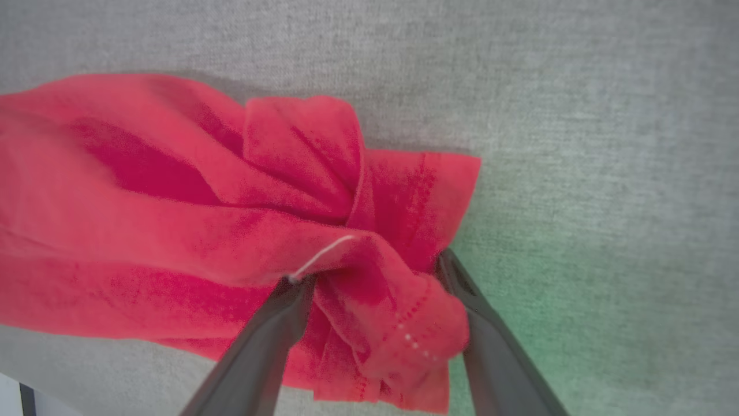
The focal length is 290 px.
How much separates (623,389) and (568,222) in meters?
0.06

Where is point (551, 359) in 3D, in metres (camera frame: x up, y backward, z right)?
(-0.049, -0.091, 0.059)

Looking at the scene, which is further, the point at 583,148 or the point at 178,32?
the point at 178,32

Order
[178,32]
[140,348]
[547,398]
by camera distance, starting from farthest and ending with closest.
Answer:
[140,348]
[178,32]
[547,398]

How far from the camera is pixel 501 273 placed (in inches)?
3.61

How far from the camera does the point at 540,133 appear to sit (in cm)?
8.6

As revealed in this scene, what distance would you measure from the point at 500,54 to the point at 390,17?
0.123 ft

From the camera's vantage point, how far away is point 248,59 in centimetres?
10.6

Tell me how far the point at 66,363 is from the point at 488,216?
257 mm

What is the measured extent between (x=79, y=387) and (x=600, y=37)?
31.0 centimetres

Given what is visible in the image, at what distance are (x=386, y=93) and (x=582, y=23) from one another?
0.200ft

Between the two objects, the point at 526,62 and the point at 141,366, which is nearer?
the point at 526,62

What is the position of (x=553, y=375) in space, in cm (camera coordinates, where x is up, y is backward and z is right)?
(-5.5, -9.2, 6.0)

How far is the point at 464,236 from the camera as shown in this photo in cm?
9.3

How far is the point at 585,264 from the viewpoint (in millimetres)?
86

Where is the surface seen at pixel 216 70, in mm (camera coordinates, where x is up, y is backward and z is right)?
(54, -110, -60)

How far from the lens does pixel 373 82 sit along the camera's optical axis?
9.6cm

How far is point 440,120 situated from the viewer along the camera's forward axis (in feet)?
0.30

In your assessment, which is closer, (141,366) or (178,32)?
(178,32)

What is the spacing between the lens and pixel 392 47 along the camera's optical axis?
0.308 ft

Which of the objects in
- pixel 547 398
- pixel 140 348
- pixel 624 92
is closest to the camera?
pixel 547 398

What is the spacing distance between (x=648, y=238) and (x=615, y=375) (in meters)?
0.04

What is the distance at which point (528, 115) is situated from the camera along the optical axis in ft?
0.28
